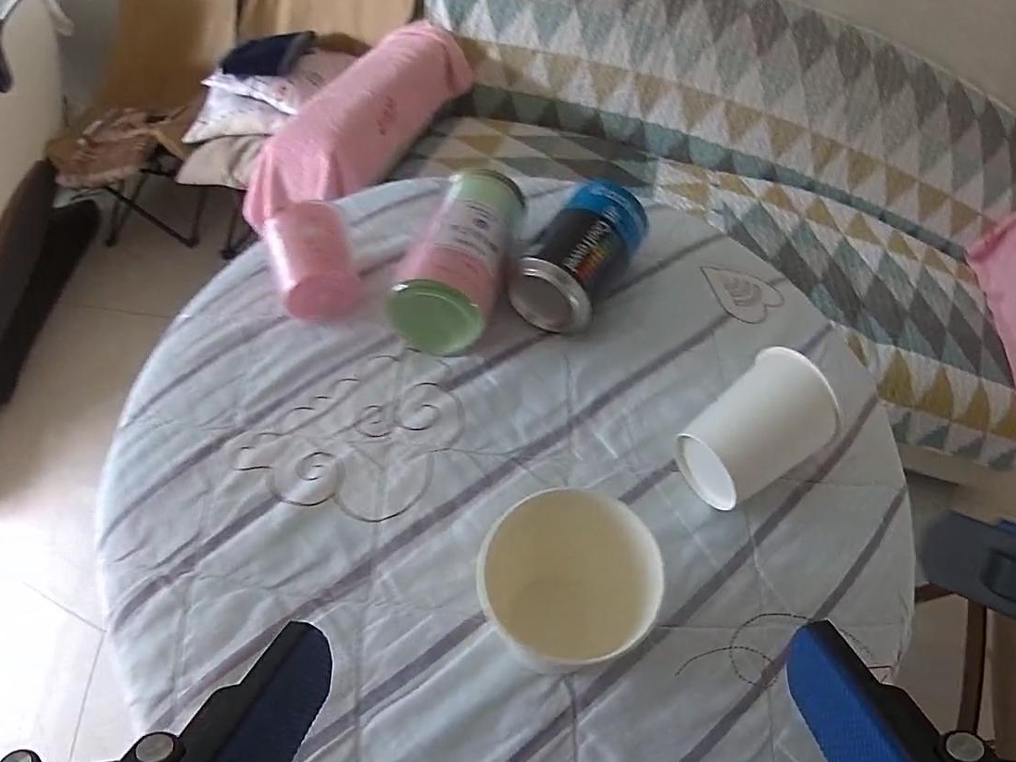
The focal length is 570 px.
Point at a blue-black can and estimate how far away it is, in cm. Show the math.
Location: (565, 270)
Endpoints: (541, 231), (613, 279)
Size in pixels = √((613 - 541)² + (279 - 231)²) = 87 px
Physical size ≈ 5.8 cm
Depth = focal length × physical size / size in pixels = 570 × 5.8 / 87 = 38.0 cm
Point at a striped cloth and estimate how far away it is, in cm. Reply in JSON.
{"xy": [328, 475], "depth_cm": 32.2}
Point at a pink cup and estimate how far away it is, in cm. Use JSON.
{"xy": [318, 282], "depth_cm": 34.4}
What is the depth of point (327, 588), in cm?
28.9
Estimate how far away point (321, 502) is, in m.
0.313
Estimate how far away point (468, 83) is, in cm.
111.4
